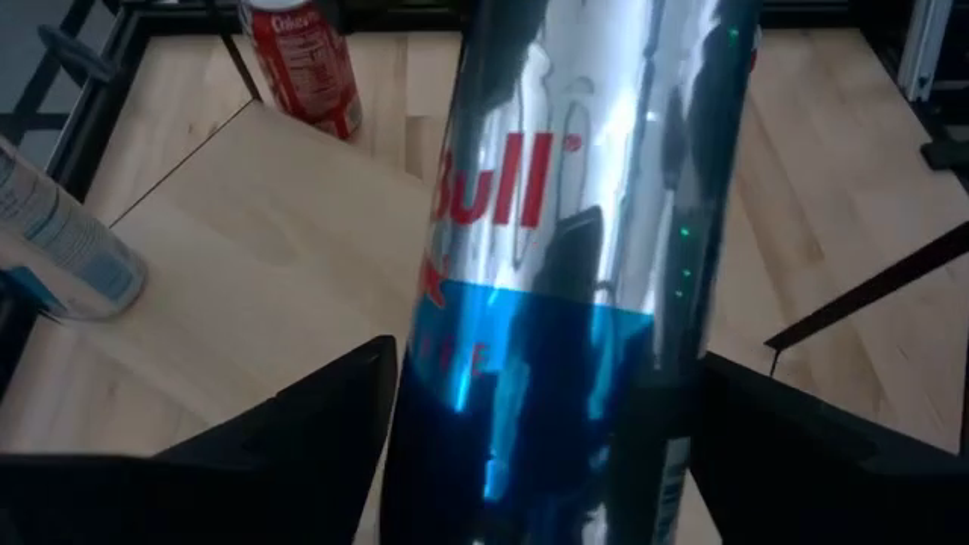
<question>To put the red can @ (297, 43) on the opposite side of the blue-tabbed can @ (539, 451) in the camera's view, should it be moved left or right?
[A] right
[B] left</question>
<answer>A</answer>
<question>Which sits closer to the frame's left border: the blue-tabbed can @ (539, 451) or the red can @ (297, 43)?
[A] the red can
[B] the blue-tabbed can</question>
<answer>A</answer>
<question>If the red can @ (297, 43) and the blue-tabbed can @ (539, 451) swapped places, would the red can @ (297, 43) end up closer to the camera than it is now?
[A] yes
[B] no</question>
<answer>A</answer>
